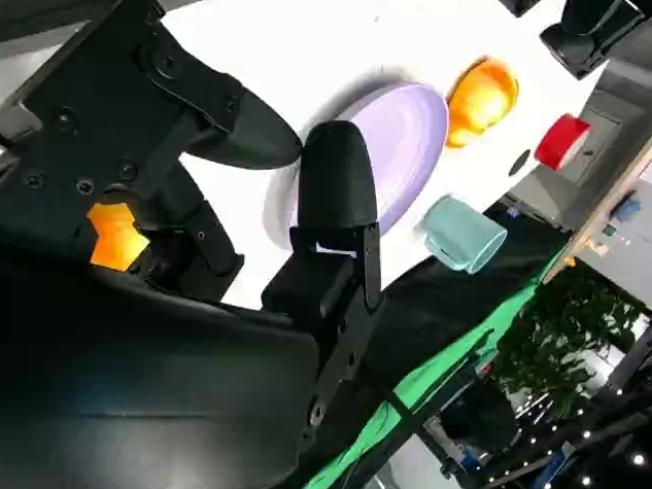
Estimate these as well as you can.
How far back from the lens is the spot at x=645, y=172, in cm? 170.8 cm
Along the viewing direction, how far away is the spot at x=385, y=337, in cm? 99.4 cm
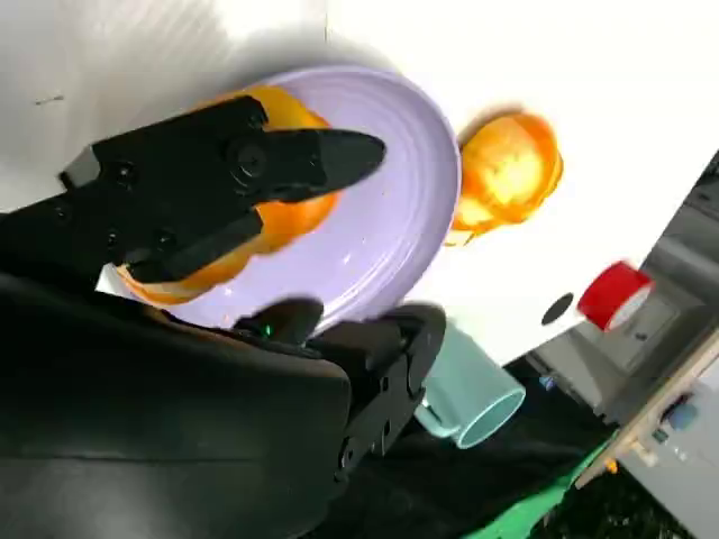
How far back from the lens is the spot at x=529, y=253, in cm? 43.7 cm
Along the viewing direction, how far away is the spot at x=588, y=230, in cm? 47.7 cm
